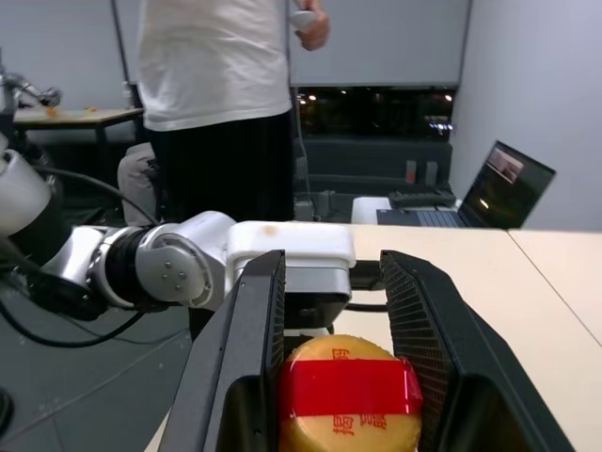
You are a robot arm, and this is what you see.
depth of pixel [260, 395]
6.1cm
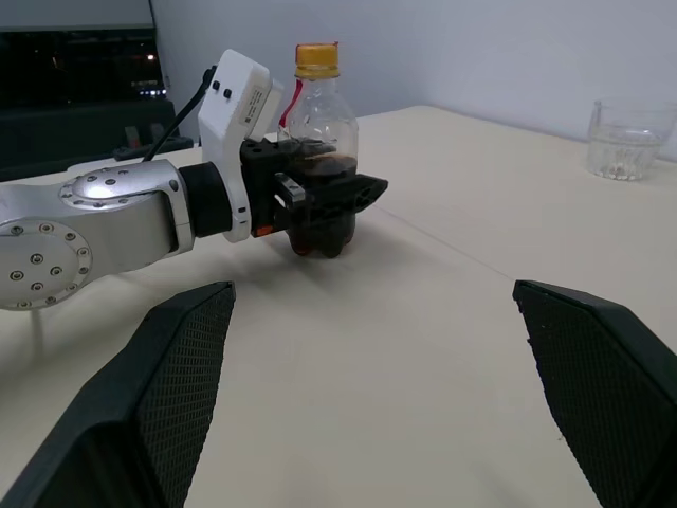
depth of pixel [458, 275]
32.2cm
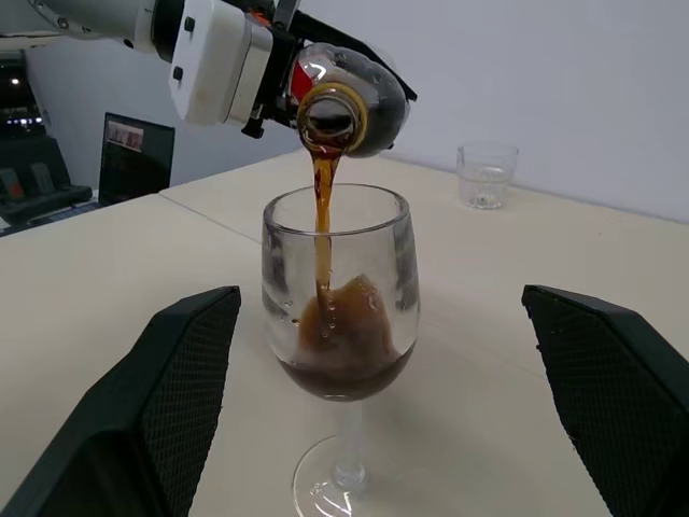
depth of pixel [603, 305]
8.0cm
